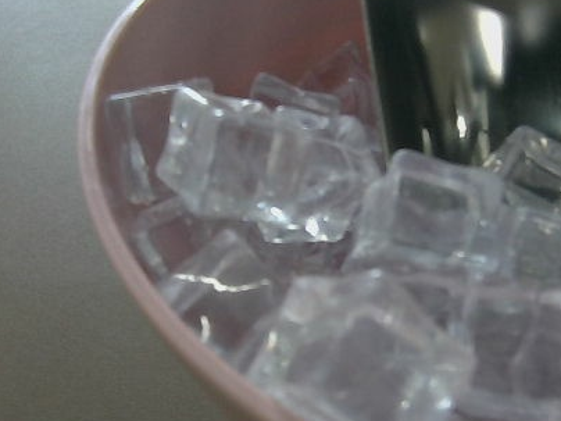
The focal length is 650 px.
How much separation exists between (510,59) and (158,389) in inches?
5.52

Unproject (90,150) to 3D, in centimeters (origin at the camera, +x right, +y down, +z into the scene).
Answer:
(-3.5, -1.1, 12.5)

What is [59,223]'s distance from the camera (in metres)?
0.247

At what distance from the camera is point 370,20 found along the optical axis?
174mm

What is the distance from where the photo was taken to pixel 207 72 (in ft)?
0.615

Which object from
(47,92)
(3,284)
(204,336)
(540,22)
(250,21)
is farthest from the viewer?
(47,92)

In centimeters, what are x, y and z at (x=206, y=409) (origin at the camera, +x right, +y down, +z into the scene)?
(-2.2, 6.0, 19.5)

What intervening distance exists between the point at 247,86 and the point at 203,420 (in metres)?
0.102

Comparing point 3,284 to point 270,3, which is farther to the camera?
point 3,284

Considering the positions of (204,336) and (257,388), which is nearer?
(257,388)

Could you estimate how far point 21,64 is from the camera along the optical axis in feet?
1.026

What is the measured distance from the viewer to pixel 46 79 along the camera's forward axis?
0.305 metres

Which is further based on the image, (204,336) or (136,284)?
(204,336)

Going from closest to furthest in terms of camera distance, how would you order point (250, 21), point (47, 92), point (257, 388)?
point (257, 388) → point (250, 21) → point (47, 92)

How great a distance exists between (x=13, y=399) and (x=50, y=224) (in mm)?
71

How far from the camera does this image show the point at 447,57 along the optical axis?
0.173 metres

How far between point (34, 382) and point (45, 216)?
0.070 meters

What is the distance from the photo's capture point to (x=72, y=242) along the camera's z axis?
0.241 m

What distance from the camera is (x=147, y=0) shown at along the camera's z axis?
0.525ft

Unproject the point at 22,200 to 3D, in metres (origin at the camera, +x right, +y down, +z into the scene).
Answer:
(-0.098, -0.003, 0.255)

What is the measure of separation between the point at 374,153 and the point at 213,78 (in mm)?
51

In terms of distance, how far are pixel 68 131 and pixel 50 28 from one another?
80mm

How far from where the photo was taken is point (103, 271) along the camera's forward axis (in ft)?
0.758
